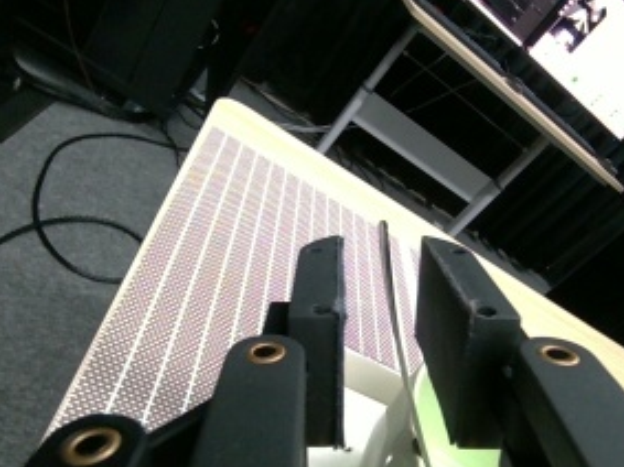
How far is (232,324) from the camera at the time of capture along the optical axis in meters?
0.230

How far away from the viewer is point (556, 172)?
2352mm

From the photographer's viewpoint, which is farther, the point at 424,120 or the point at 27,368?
the point at 424,120

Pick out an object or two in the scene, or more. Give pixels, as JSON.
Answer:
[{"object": "thin handle", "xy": [395, 327]}]

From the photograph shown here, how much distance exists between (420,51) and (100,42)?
1.266 metres

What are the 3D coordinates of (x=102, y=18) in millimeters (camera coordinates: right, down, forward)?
(-568, -586, 1347)

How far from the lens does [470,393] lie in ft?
0.247

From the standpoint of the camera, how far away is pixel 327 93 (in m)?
2.284

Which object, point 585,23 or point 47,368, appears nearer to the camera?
point 47,368

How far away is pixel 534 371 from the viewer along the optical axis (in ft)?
0.201

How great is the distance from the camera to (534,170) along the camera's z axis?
2.363 m

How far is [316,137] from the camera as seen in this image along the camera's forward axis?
7.495 ft

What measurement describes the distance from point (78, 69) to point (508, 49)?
154.3 cm

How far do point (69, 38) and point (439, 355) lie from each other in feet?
5.134

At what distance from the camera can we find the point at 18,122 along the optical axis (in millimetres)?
1233

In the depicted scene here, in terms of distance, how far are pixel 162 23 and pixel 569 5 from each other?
55.75 inches

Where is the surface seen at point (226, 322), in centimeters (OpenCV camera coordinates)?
(-4.0, 4.2, 22.8)
